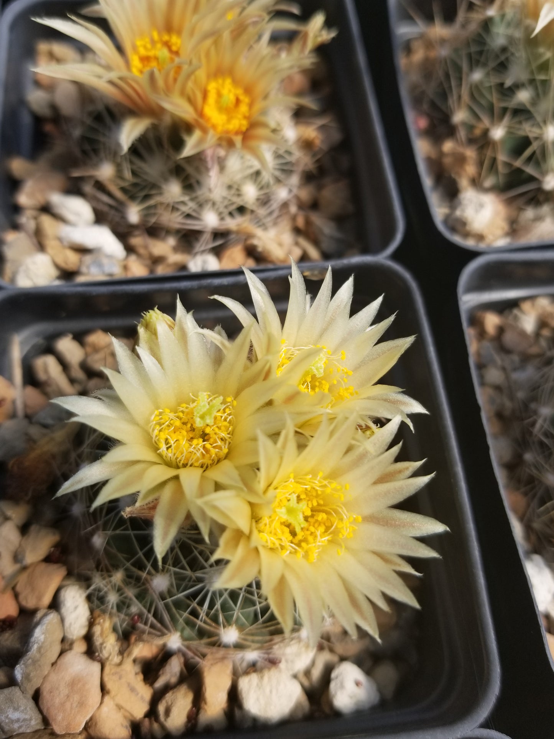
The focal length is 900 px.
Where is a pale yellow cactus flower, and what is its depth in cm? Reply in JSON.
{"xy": [181, 427], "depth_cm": 10.4}
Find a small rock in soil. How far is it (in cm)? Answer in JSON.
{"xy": [40, 652], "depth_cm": 11.6}
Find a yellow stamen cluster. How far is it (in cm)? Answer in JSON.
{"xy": [306, 517], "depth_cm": 10.5}
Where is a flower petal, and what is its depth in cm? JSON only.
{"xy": [168, 516], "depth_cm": 9.7}
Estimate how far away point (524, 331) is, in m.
0.156
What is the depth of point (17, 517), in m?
0.126
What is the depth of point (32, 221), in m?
0.159
